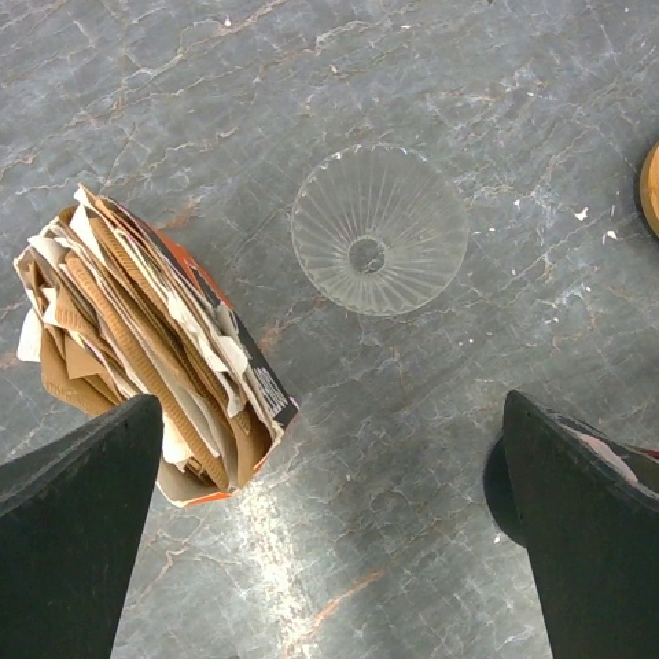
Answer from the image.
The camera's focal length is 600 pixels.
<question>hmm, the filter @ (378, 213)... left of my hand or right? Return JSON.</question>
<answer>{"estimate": "right"}</answer>
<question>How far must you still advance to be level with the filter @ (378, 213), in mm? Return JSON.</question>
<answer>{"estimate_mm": 213}</answer>
